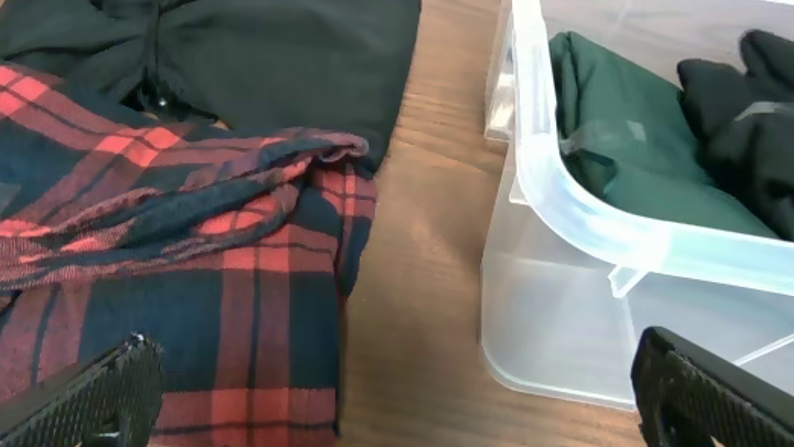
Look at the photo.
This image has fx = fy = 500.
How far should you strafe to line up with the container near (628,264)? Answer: Probably 0.056 meters right.
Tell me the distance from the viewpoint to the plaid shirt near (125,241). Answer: Roughly 0.208 meters from the viewpoint.
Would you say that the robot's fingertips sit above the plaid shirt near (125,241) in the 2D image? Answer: No.
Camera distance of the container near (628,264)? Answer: Roughly 0.111 meters.
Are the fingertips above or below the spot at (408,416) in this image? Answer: The fingertips appear above the spot at (408,416) in the image.
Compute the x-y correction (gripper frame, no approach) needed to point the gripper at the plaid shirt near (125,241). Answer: The gripper should go 0.110 meters left and 0.042 meters down.
